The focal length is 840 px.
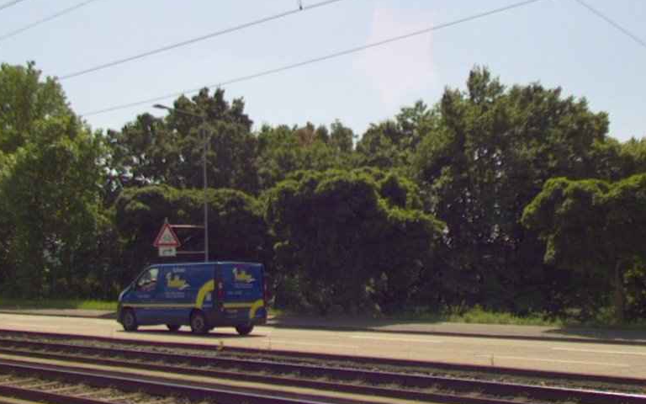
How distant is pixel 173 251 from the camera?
35.8 metres

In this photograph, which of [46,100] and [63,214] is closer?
[63,214]

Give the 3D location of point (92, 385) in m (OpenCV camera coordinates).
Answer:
(-3.33, 2.56, 11.85)

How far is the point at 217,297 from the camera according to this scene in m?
21.6

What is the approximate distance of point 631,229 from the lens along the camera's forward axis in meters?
24.7

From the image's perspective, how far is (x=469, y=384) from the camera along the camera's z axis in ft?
37.4

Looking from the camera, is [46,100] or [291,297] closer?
[291,297]

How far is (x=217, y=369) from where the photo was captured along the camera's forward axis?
1450 cm

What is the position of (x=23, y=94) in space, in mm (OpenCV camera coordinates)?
(-20535, -7144, 57520)

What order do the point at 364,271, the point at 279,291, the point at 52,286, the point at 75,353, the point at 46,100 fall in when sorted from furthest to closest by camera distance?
the point at 46,100 > the point at 52,286 > the point at 364,271 > the point at 279,291 > the point at 75,353

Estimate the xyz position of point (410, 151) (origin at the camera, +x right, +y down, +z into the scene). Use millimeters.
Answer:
(5176, -2840, 49999)

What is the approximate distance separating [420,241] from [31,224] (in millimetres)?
25917

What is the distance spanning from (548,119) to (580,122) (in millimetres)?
1708

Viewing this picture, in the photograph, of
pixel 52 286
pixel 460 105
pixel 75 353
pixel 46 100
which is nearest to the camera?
pixel 75 353

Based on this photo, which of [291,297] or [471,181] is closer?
[291,297]

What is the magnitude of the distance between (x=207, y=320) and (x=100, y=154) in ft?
98.3

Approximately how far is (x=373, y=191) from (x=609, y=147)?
18.5 m

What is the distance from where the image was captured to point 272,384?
11711 millimetres

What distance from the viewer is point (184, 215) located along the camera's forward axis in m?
37.2

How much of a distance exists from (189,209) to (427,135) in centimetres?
1892

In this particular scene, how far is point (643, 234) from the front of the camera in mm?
24380

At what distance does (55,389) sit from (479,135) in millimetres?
33742

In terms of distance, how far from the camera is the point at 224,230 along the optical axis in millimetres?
36532
